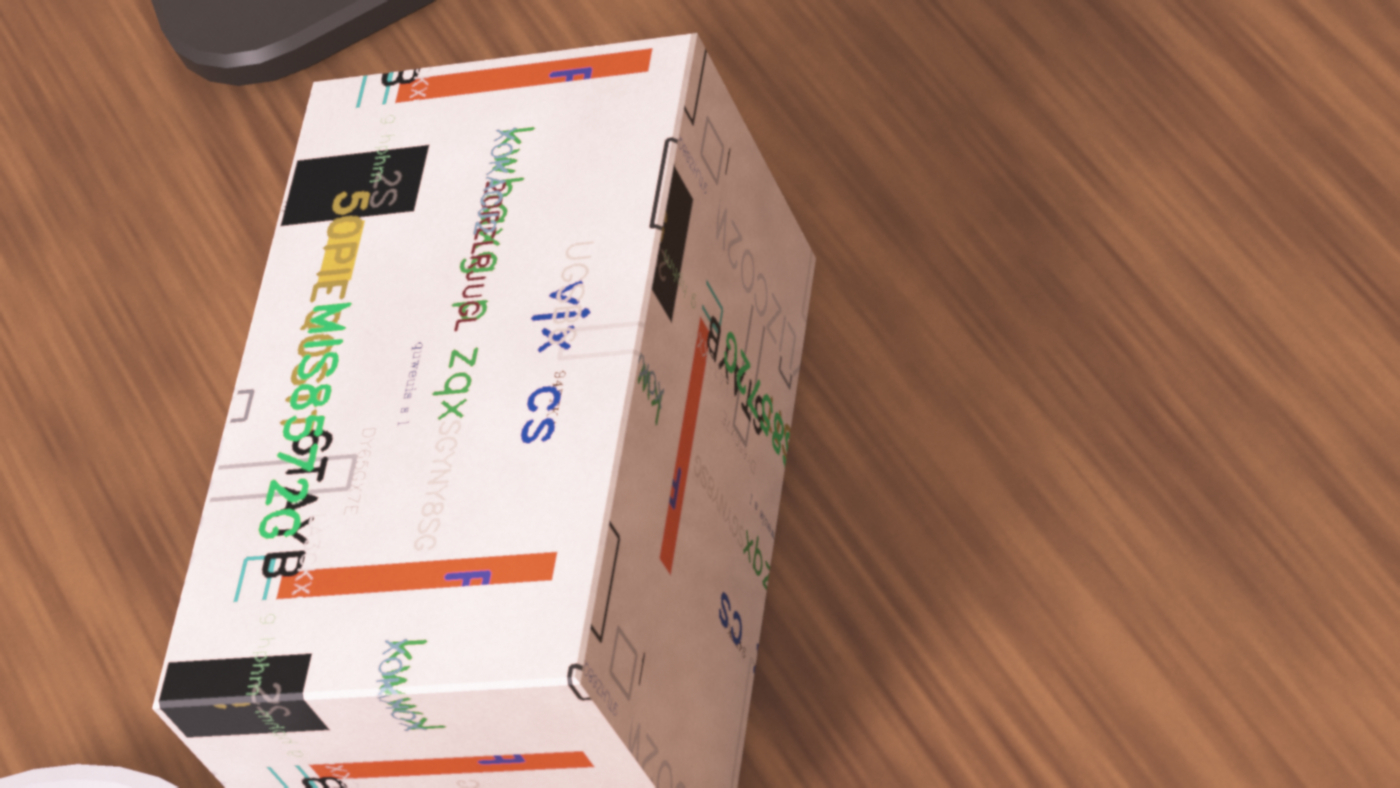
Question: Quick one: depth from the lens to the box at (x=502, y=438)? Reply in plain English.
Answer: The box at (x=502, y=438) appears at a camera distance of 56.1 centimetres.

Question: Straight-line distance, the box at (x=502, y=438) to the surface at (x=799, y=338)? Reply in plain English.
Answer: The segment joining the box at (x=502, y=438) and the surface at (x=799, y=338) has a length of 9.3 centimetres.

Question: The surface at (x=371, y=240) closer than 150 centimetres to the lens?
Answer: yes

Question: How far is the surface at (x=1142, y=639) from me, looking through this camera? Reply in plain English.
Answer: From the viewpoint of this photo, the surface at (x=1142, y=639) is 57.8 centimetres away.

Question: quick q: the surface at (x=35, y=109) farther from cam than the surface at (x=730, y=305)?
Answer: yes

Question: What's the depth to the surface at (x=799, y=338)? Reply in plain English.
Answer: Looking through the camera, the surface at (x=799, y=338) is about 63.7 centimetres away.

